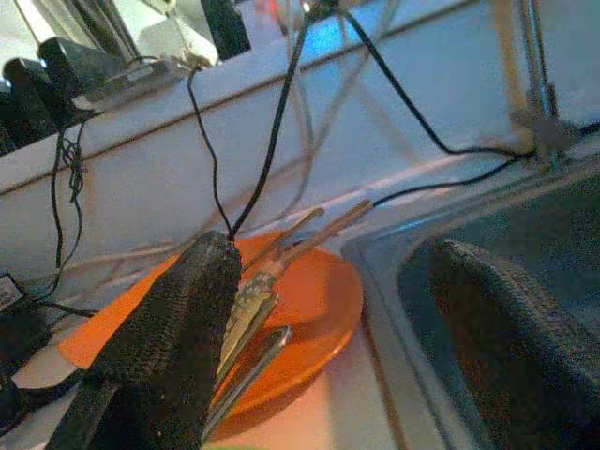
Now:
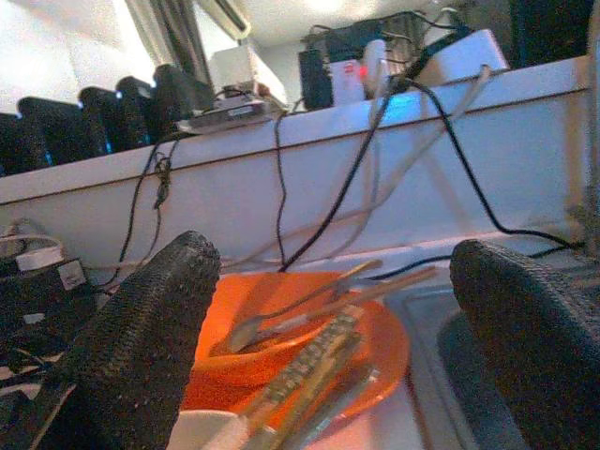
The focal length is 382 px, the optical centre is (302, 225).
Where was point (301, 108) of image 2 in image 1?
[219, 61]
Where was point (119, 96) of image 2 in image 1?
[9, 84]
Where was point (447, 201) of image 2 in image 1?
[389, 133]
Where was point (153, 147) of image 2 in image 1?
[58, 135]
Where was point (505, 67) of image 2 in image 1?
out of view
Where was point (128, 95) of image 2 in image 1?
[21, 81]
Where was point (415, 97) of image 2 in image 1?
[333, 24]
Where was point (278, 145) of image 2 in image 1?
[197, 106]
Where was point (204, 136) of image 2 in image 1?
[113, 111]
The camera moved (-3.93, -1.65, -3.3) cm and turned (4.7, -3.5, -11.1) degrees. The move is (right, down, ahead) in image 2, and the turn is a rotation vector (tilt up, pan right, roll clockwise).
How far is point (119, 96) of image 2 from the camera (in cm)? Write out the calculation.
Same point in image 1: (9, 84)
Lens distortion: small
Corrected for the turn = (9, 84) rotated by (-4.7, 3.5, 11.1) degrees = (79, 76)
Parallax in x = 79 - 119 = -40 px
Pixels from centre = 79 - 302 = -223 px
Depth = (focal length * move right - pixels from centre * move ahead) / parallax = (382 * (-3.93) - (-223) * (-3.3)) / (-40) = (-1501.26 - 735.9) / (-40) = -2237.16 / (-40) = 55.9 cm
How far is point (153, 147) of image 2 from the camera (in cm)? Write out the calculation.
Same point in image 1: (58, 135)
Lens distortion: small
Corrected for the turn = (58, 135) rotated by (-4.7, 3.5, 11.1) degrees = (111, 129)
Parallax in x = 111 - 153 = -42 px
Pixels from centre = 111 - 302 = -191 px
Depth = (focal length * move right - pixels from centre * move ahead) / parallax = (382 * (-3.93) - (-191) * (-3.3)) / (-42) = (-1501.26 - 630.3) / (-42) = -2131.56 / (-42) = 50.8 cm
